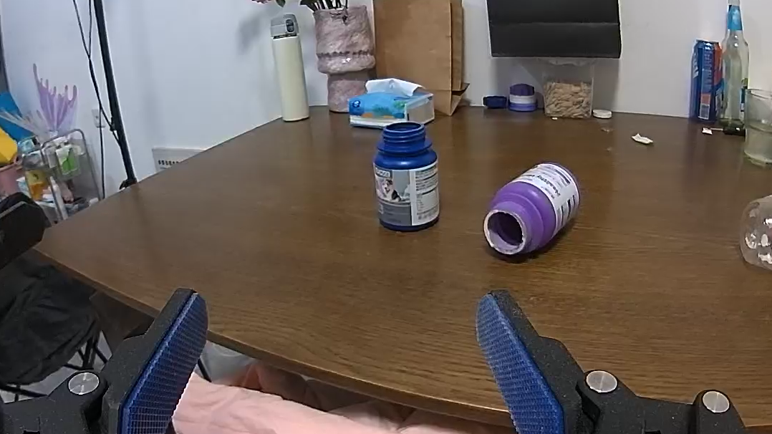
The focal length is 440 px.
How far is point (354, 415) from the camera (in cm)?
31.7
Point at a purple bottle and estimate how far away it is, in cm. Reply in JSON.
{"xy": [529, 210], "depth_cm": 33.2}
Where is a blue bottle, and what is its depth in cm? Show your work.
Position in the image: (402, 165)
Endpoints: (375, 177), (437, 175)
Span in the image = sqrt((437 - 375)**2 + (177 - 175)**2) = 62 px
Physical span ~ 6.0 cm
Depth = focal length * physical span / span in the image = 440 * 6.0 / 62 = 42.6 cm
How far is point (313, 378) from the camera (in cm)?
27.4
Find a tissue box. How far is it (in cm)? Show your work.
Position in the image: (390, 100)
Endpoints: (348, 105), (432, 100)
Span in the image = sqrt((432 - 348)**2 + (105 - 100)**2) = 84 px
Physical span ~ 16.0 cm
Depth = focal length * physical span / span in the image = 440 * 16.0 / 84 = 83.8 cm
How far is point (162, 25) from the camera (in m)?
1.34
